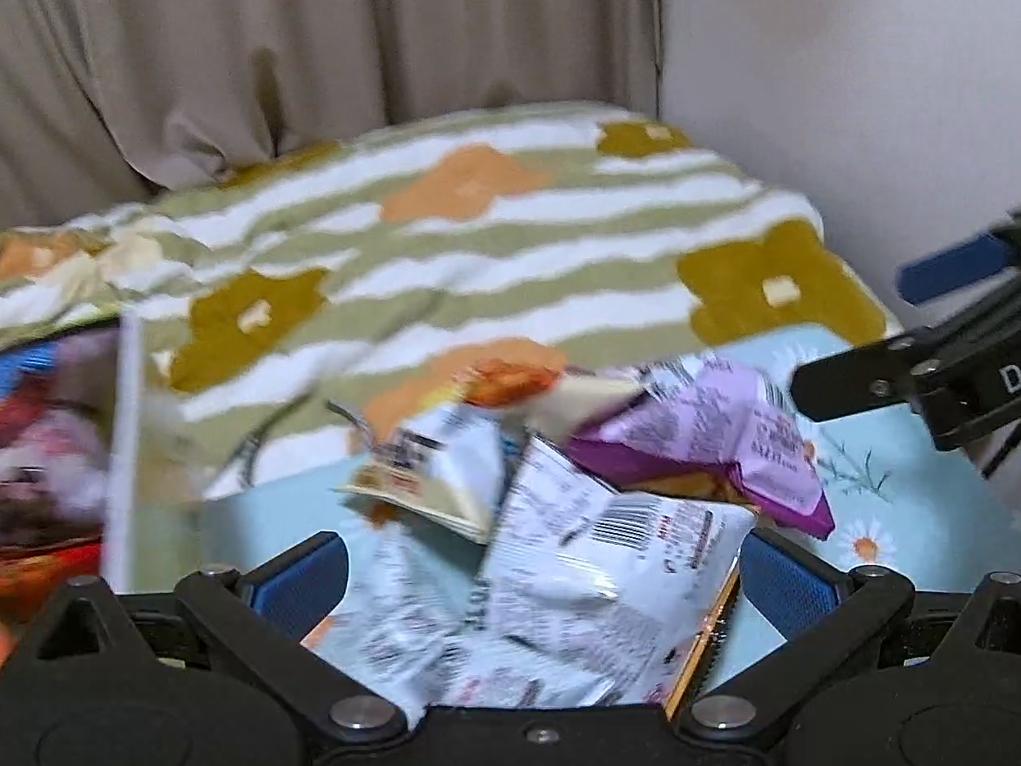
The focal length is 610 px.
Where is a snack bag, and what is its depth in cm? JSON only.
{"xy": [594, 576], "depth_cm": 21.5}
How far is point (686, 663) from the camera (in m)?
0.219
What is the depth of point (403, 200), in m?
0.926
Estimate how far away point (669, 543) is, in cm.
22.4
